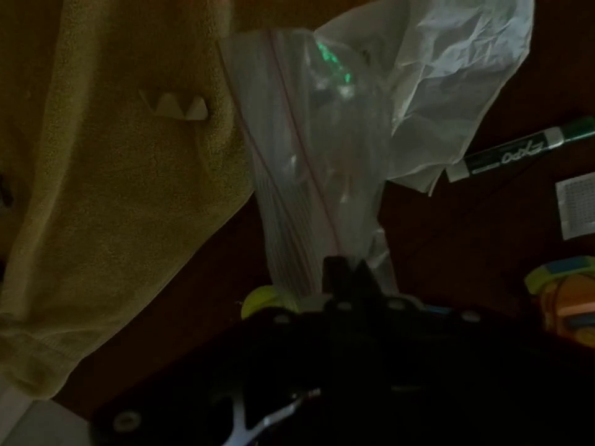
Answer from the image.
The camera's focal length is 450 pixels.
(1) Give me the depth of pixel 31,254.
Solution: about 0.528 meters
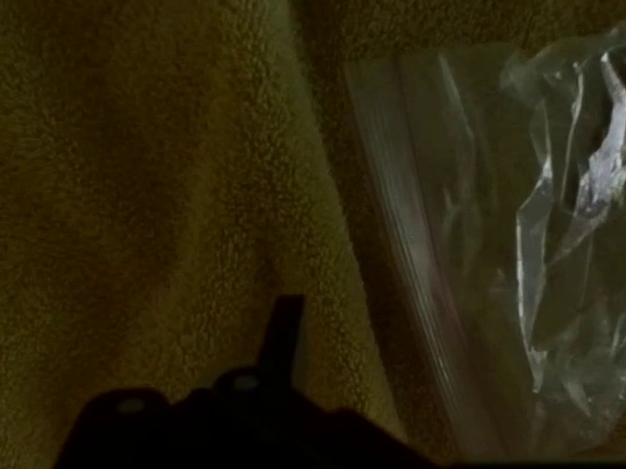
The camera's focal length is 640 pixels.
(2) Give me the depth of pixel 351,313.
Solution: about 0.227 meters
